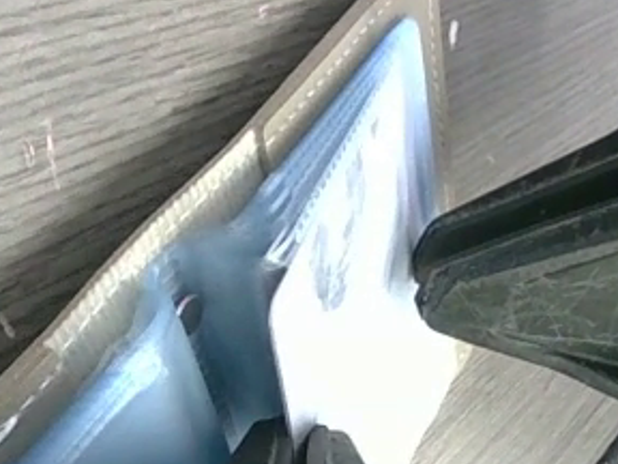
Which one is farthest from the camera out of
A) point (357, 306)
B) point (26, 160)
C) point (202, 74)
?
point (357, 306)

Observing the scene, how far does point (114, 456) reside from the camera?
0.394 feet

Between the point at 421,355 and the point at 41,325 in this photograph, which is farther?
the point at 421,355

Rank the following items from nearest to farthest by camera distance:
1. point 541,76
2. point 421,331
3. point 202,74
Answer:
1. point 202,74
2. point 421,331
3. point 541,76

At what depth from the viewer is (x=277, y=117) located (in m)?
0.142

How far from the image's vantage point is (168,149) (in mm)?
133

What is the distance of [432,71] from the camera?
180 mm

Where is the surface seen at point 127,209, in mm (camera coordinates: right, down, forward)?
(-25, -3, 129)

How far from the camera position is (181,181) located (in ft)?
0.448

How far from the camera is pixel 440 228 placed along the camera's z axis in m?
0.173

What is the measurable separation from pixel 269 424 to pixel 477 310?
0.149 ft

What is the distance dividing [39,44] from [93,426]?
0.156 ft

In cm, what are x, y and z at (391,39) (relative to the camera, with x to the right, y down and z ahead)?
(1.4, -3.2, 16.0)

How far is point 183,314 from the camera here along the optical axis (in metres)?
0.131

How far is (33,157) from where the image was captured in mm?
115

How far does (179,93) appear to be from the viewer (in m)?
0.133

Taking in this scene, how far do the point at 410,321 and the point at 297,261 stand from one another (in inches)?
1.99

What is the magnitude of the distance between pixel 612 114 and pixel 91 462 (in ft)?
0.705

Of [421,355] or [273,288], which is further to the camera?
[421,355]

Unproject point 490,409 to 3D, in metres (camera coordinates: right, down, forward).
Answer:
(0.051, 0.050, 0.256)

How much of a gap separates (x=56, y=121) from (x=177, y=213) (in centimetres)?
2.1

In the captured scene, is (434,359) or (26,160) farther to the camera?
(434,359)
